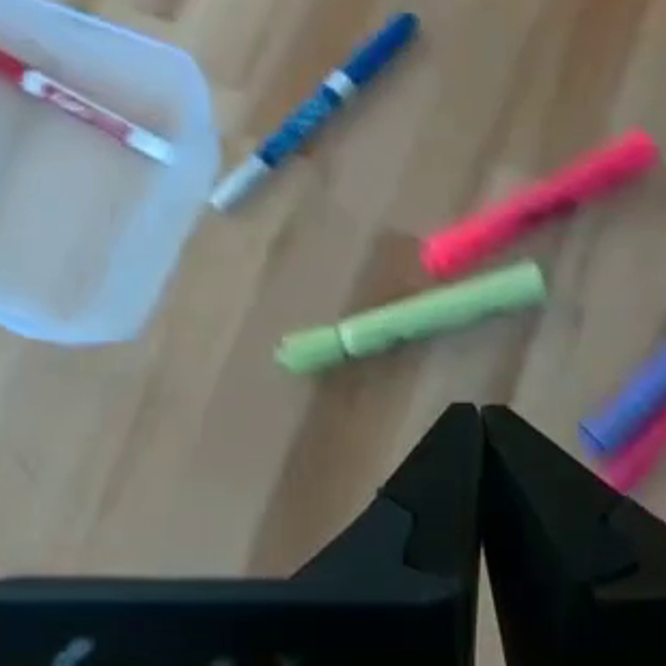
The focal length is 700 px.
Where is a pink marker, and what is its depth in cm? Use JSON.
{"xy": [604, 171], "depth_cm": 32.2}
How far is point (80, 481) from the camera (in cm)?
31.1
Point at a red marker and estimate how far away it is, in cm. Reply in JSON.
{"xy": [1, 63], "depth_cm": 33.7}
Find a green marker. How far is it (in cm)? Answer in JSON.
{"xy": [455, 304], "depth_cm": 31.0}
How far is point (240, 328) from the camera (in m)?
0.324
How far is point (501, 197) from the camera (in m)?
0.335
